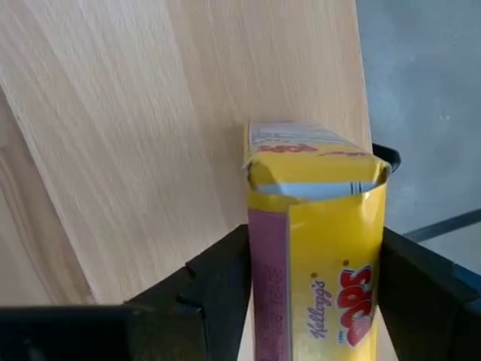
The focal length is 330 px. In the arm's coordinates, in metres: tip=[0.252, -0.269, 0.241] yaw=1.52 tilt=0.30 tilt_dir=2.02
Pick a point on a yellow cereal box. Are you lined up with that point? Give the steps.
Yellow cereal box: at (318, 262)
Spot straight below the gripper: (314, 236)
Offset right in the picture ≈ -0.008 m
Offset up in the picture ≈ 0.004 m
Picture right, in the arm's axes = (cos(yaw), sin(yaw)) = (cos(1.52), sin(1.52)) = (0.051, 0.999)
Picture up, in the arm's axes = (-sin(yaw), cos(yaw)) = (-0.999, 0.051)
Move = offset right × picture right + offset up × picture up = -0.008 × (0.051, 0.999) + 0.004 × (-0.999, 0.051) = (-0.004, -0.008) m
New position = tip + move = (0.252, -0.269) + (-0.004, -0.008) = (0.248, -0.277) m
Length of the move = √((-0.004)² + (-0.008)²) = 0.009 m
Lined up (within 0.02 m)? 0.009 < 0.02, so yes
